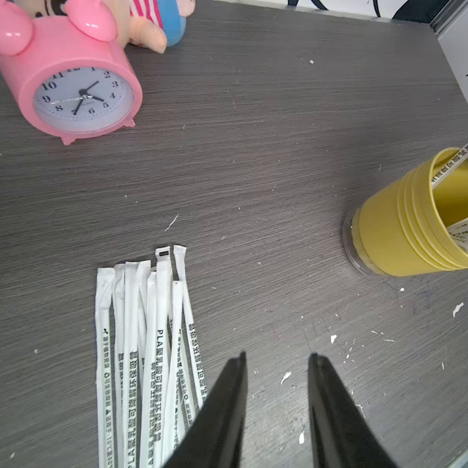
I want to know the distance between the gripper fingertips and the pink alarm clock. 0.272 m
How far does the arm still need to advance before the fingertips are even with the yellow cup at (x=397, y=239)? 0.180 m
To grab the yellow cup, do I steer left or right? right
